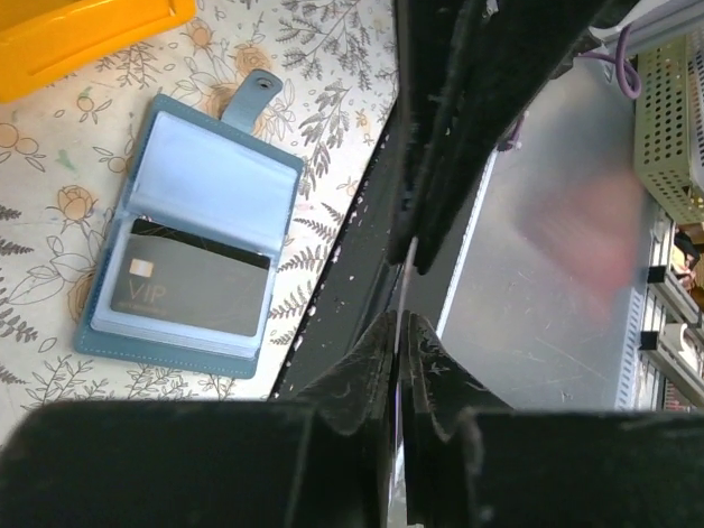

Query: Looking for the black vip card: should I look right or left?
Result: left
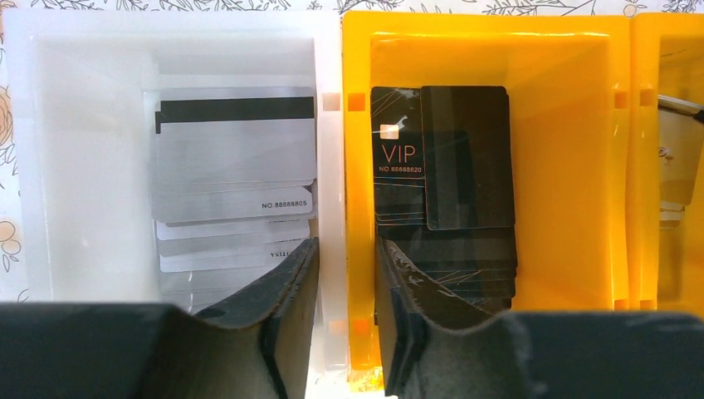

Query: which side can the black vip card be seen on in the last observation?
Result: right
